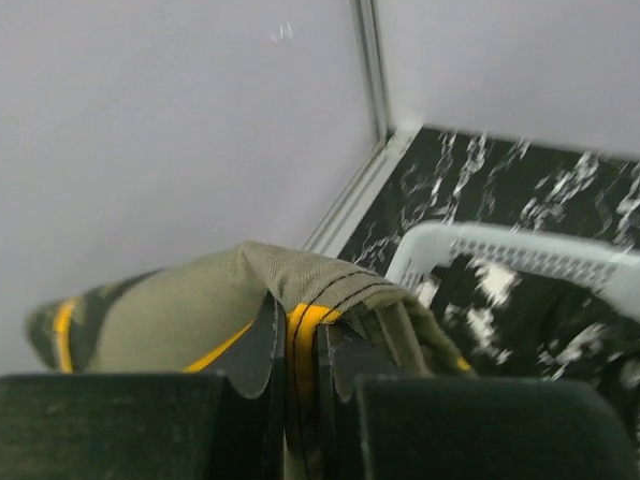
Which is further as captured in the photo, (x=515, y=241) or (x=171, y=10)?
(x=515, y=241)

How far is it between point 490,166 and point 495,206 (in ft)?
0.29

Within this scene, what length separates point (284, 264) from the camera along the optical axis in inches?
4.93

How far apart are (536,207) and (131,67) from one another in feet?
1.76

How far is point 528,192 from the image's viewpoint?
0.62 metres

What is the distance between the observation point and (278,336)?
0.10m

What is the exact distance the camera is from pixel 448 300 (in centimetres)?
44.3

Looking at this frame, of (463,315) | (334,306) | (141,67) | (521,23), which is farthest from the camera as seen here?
(521,23)

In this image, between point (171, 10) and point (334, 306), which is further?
point (171, 10)

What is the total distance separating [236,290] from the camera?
14.6 cm

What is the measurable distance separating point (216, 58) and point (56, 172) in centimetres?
20.4

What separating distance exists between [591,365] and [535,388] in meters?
0.44

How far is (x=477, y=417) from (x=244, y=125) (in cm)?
51.5

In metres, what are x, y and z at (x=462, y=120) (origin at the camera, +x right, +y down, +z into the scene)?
(0.244, -0.204, 0.723)

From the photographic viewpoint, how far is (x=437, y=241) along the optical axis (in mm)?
486

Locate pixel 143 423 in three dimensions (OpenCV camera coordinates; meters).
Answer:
(-0.014, 0.014, 0.032)

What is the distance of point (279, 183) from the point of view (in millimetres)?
604

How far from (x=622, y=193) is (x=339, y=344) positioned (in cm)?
63.9

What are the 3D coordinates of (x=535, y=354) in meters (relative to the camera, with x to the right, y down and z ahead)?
(0.211, 0.113, 0.409)

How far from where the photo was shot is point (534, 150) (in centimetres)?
66.6

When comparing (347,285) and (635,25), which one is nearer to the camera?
(347,285)

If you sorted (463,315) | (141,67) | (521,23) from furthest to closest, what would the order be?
(521,23) → (463,315) → (141,67)

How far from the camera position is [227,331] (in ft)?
0.50
